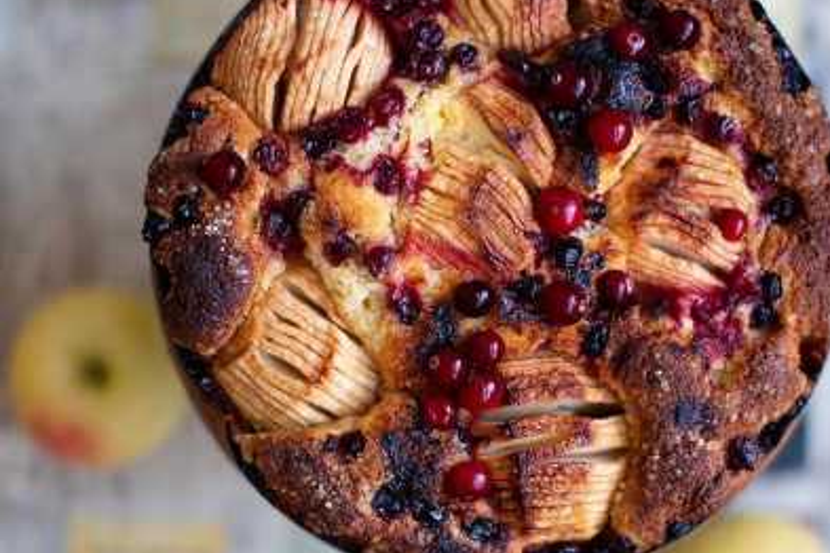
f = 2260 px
I'm curious how wide the fanned apple slices @ 554,448 is. Use mm. Number only.
=> 47
Give me the range from the camera to the fanned apple slices @ 554,448. Use mm. Number only.
=> 716
How much is the distance from the fanned apple slices @ 554,448 to the round cake @ 499,239? Use mm. Number only.
=> 69
Tell me the distance from the viewpoint to the round cake @ 499,239. Use mm. Number only.
=> 720
